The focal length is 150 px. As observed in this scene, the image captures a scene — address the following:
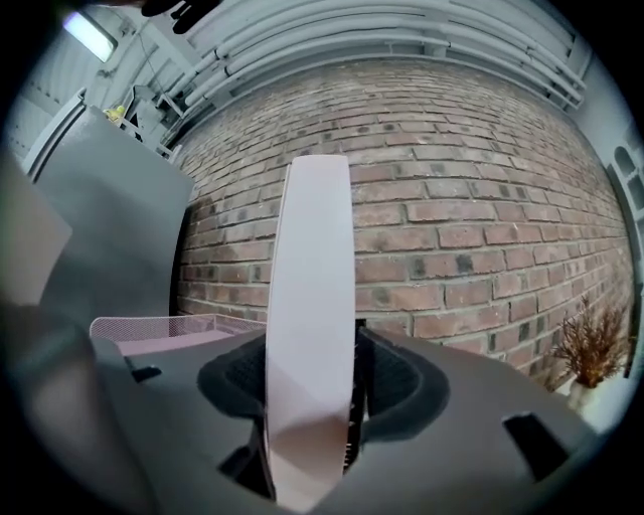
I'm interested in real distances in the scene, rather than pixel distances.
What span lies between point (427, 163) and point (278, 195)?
1.307 feet

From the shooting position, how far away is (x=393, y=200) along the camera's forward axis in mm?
305

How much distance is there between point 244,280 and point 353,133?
521mm

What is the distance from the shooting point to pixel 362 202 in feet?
1.064

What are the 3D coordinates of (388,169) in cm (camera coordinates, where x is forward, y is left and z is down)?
(32.4, -16.3, -20.5)

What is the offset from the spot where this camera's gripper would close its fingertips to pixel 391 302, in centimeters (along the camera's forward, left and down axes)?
(15.9, -14.0, 3.9)

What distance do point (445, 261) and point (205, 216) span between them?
729mm

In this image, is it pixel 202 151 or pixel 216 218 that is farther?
pixel 202 151

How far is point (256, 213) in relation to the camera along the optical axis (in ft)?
1.323

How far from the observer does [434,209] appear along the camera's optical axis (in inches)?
10.90

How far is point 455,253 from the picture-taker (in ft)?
0.813

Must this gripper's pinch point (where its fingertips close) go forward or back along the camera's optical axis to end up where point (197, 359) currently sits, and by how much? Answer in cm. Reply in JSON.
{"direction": "back", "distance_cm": 6.7}

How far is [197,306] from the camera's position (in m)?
0.401

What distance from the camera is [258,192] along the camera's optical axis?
42.2 cm

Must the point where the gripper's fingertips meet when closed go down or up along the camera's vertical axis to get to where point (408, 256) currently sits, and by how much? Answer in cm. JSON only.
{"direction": "up", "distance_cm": 4.7}

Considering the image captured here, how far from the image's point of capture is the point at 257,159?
0.467 metres

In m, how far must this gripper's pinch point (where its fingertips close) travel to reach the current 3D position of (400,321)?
0.226

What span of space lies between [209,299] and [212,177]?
0.506 metres

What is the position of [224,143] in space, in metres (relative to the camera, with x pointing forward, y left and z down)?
(0.592, 0.489, -0.561)

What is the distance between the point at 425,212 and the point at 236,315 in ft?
1.673

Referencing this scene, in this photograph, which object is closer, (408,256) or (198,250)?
(408,256)

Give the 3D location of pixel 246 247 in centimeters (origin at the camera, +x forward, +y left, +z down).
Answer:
(38.6, 20.4, -1.6)

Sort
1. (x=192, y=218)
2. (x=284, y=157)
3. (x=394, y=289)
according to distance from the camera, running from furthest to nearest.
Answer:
(x=192, y=218) > (x=284, y=157) > (x=394, y=289)

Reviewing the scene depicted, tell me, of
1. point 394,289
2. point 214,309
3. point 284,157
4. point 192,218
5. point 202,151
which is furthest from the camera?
point 202,151

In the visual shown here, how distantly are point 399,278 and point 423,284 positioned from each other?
0.047 metres

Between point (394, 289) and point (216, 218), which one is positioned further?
point (216, 218)

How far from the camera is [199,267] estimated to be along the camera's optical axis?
1.415 feet
